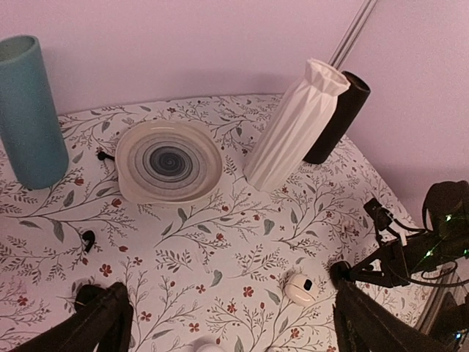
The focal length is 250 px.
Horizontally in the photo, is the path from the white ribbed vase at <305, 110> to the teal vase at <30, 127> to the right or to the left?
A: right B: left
B: left
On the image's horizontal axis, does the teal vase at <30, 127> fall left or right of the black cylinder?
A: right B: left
B: left
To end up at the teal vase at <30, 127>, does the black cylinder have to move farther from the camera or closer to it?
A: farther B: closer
B: closer
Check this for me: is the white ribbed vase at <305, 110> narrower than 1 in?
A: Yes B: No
B: No
